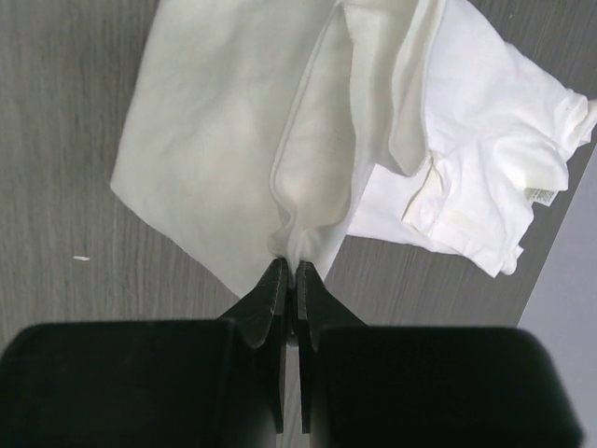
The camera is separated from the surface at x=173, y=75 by 170 millimetres.
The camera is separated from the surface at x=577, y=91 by 425 millimetres.
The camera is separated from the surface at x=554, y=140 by 411 millimetres.
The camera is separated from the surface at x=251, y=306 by 93 millimetres.
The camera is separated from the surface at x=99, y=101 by 203 millimetres.
